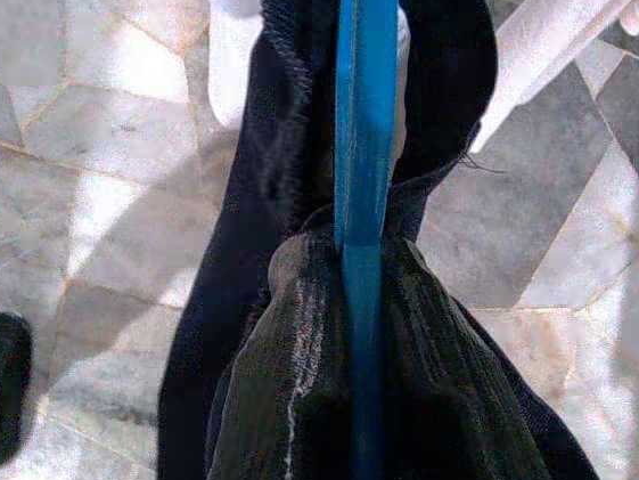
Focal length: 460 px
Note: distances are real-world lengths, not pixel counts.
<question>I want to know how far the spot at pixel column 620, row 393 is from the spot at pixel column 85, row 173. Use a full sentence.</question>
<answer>The Euclidean distance from the spot at pixel column 620, row 393 to the spot at pixel column 85, row 173 measures 34.7 inches.</answer>
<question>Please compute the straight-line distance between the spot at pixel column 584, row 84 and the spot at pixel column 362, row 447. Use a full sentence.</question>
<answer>The estimated distance from the spot at pixel column 362, row 447 to the spot at pixel column 584, row 84 is 34.6 inches.</answer>
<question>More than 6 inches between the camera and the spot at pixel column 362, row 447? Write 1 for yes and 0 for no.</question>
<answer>0</answer>
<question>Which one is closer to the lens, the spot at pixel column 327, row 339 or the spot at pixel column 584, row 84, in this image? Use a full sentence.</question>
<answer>Of the spot at pixel column 327, row 339 and the spot at pixel column 584, row 84, nearest the camera position is the spot at pixel column 327, row 339.</answer>
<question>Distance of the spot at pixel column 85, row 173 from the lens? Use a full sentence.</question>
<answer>The spot at pixel column 85, row 173 is at a depth of 25.6 inches.</answer>
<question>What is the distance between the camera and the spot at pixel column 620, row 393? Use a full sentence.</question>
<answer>Relative to the camera, the spot at pixel column 620, row 393 sits at a depth of 29.2 inches.</answer>
